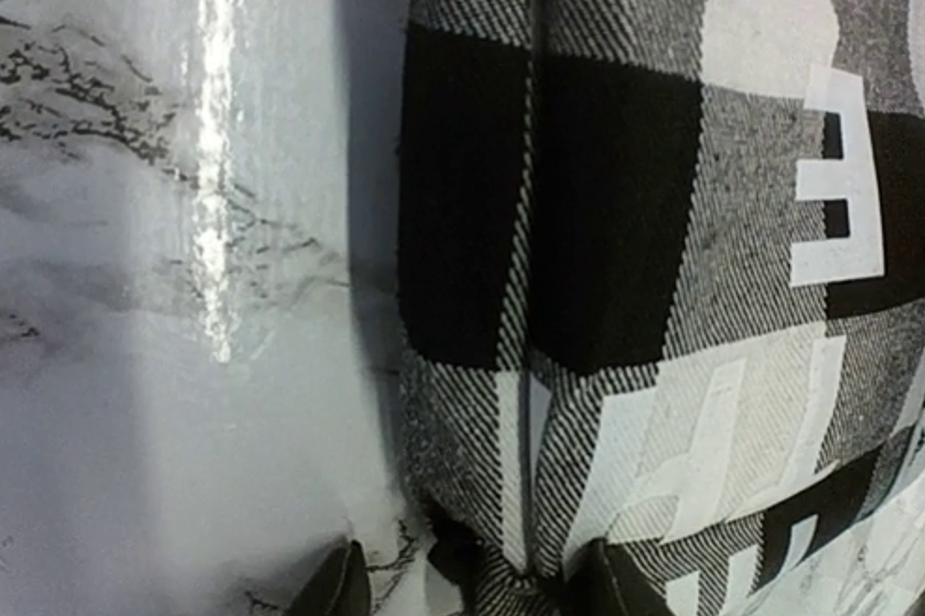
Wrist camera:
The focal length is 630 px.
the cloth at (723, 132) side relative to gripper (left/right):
Right.
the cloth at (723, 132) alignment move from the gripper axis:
Right: 0.032 m, up: 0.068 m.
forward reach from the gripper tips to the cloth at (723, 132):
0.015 m.
